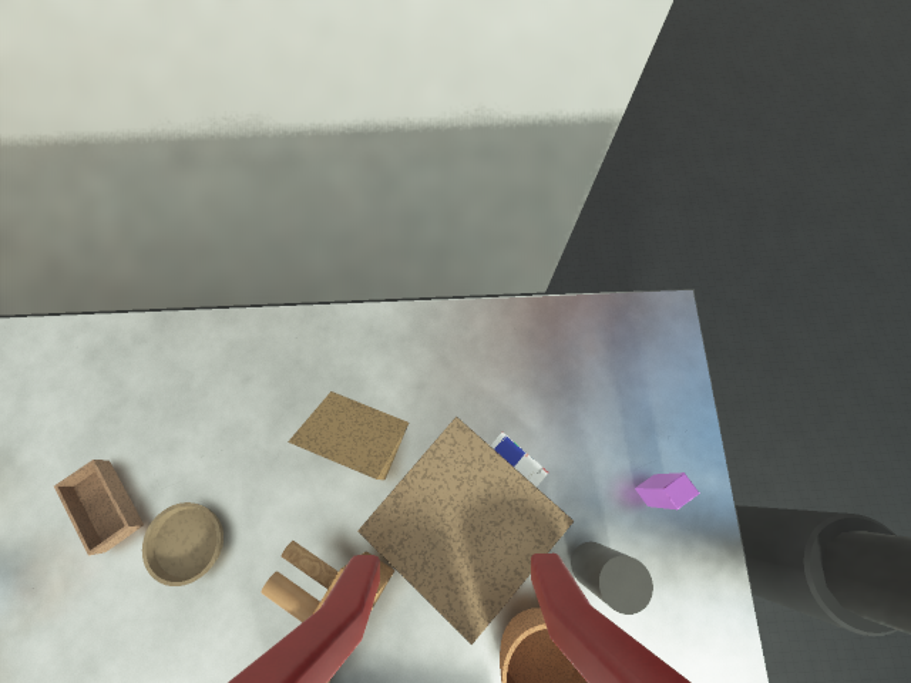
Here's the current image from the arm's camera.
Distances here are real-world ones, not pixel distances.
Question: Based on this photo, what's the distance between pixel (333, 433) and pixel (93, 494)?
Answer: 22.1cm

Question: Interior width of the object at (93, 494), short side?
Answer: 3.1cm

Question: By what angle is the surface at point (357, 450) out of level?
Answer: 40 degrees

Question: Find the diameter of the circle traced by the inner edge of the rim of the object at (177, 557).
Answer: 5.9cm

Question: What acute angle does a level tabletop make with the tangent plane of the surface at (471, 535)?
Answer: 8 degrees

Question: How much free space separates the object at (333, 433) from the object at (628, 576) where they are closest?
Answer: 17.2cm

